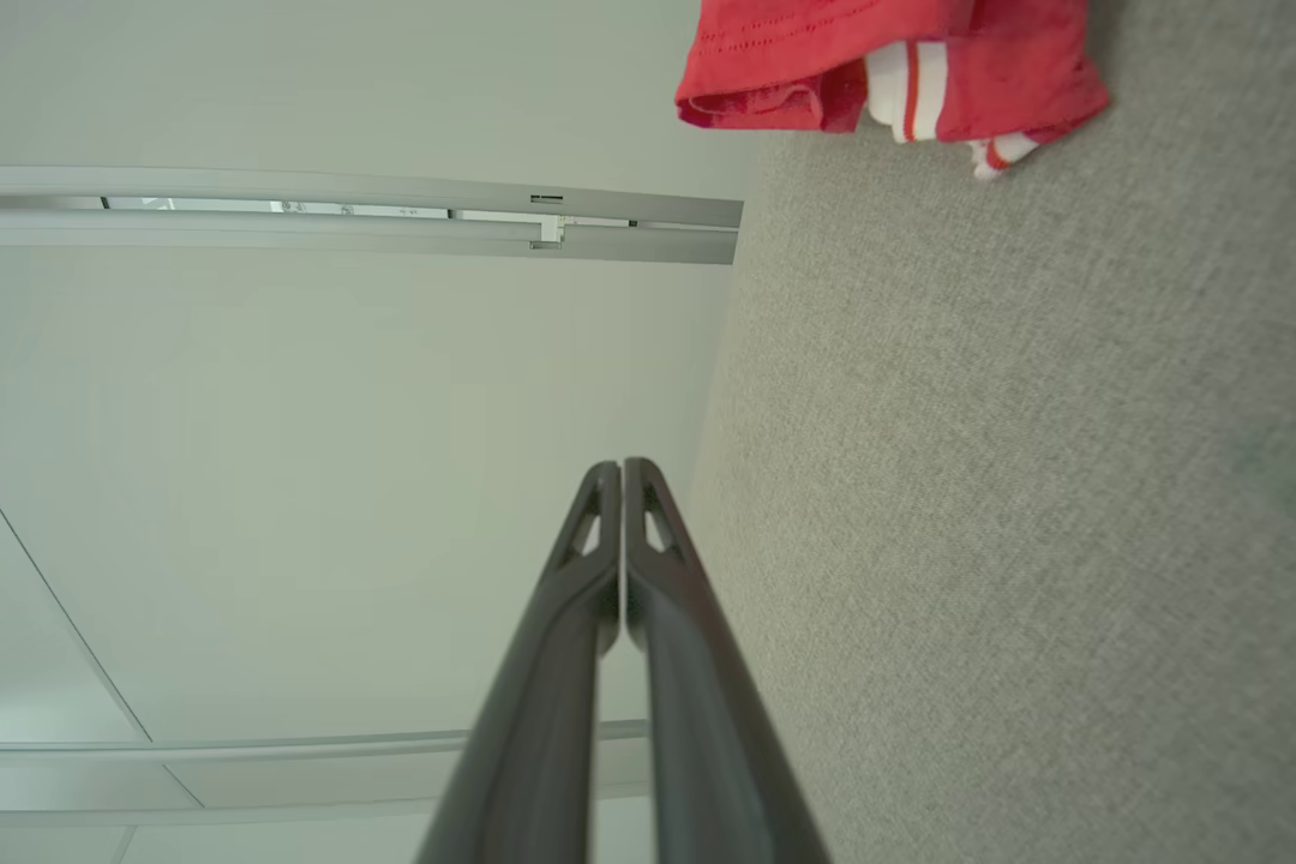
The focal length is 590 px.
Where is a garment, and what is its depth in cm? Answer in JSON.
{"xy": [969, 70], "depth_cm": 14.1}
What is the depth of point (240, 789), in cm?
113.7
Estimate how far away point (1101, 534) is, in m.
0.132
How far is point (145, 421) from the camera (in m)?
0.696
